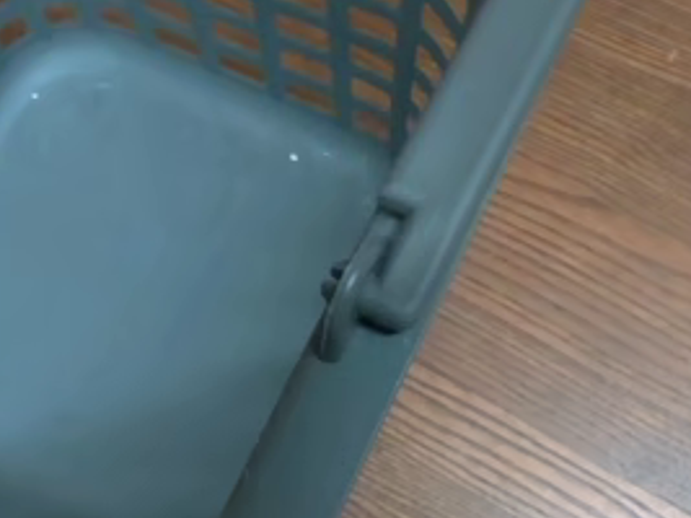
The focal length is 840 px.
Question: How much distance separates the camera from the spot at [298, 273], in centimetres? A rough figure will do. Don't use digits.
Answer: forty-one centimetres

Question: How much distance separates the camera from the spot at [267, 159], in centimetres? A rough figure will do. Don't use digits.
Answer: forty-three centimetres

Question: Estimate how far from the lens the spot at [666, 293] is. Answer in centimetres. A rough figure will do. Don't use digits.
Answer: forty-one centimetres

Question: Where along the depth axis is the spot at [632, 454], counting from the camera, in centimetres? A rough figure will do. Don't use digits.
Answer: thirty-nine centimetres

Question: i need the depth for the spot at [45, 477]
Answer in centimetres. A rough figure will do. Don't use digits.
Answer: thirty-eight centimetres

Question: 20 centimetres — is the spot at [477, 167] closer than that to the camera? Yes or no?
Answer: yes

